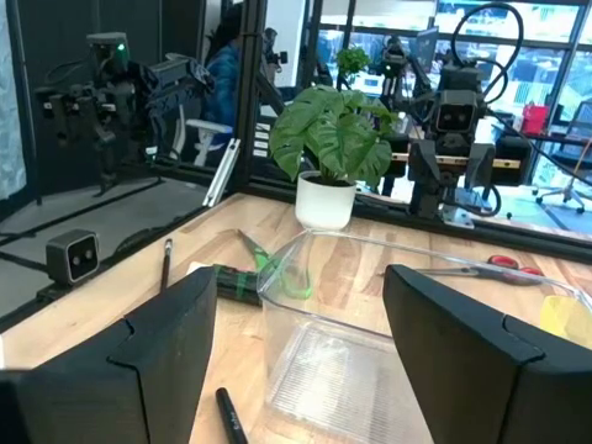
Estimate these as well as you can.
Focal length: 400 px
Distance from pixel 310,19 to pixel 485,227? Use centimetres. Round it.
Answer:
Around 229 cm.
checking depth order, pixel 485,227 or pixel 310,19 nearer the camera?
Answer:
Pixel 485,227, it seems.
i need the depth for pixel 553,250
Use centimetres. Round it.
Answer:
Pixel 553,250 sits about 70 cm away.
What is the depth value of pixel 380,302? Use centimetres. Round it.
Answer:
It's roughly 48 cm from the lens.
Pixel 204,365 is less than 6 cm from camera, true? Write 1 for yes and 0 for no.
Answer:
0
Pick the nearer of pixel 85,105 and pixel 360,101.
Answer:
Pixel 360,101 is closer to the camera.
What is the direct line distance between pixel 85,105 and pixel 360,101? Use centimetres. Round it.
Answer:
That's roughly 52 cm.
